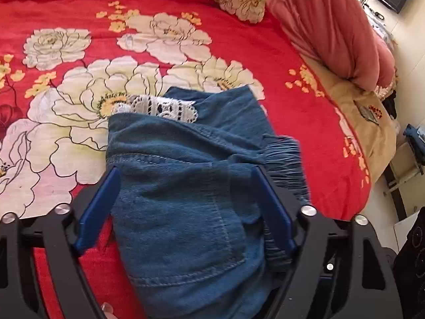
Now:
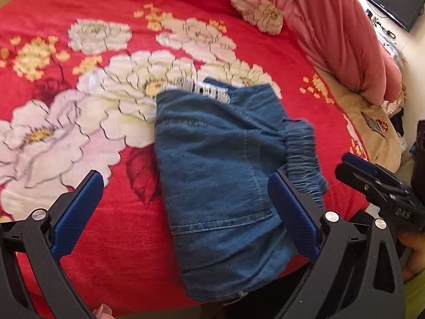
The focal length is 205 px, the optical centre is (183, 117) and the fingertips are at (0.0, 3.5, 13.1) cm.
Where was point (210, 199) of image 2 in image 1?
[166, 252]
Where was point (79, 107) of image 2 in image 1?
[29, 139]
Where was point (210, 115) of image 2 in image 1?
[169, 144]
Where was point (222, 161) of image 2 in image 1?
[182, 204]
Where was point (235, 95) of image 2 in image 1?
[205, 106]
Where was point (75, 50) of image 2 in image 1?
[30, 67]
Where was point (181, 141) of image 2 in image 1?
[133, 180]
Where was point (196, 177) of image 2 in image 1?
[150, 226]
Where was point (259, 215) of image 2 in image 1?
[228, 264]
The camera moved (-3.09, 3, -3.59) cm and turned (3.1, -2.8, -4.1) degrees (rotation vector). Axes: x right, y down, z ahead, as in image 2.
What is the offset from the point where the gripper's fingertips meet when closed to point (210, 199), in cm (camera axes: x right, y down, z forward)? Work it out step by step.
In image 1: (166, 252)
Lens distortion: too large to triangulate
Depth by eye ≈ 13.9 cm
Right of the camera ≈ 1.9 cm
Down from the camera ≈ 5.9 cm
Offset = (right, down, depth) − fingertips = (1.9, 5.9, 13.9) − (0.0, 3.5, 13.1) = (1.9, 2.4, 0.8) cm
Between the fingers? no
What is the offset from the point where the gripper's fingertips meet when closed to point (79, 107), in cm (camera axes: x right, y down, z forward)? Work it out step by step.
In image 1: (29, 139)
Lens distortion: too large to triangulate
Depth by eye ≈ 19.5 cm
Right of the camera ≈ -11.0 cm
Down from the camera ≈ -1.0 cm
Offset = (right, down, depth) − fingertips = (-11.0, -1.0, 19.5) − (0.0, 3.5, 13.1) = (-11.0, -4.5, 6.4) cm
Between the fingers? no
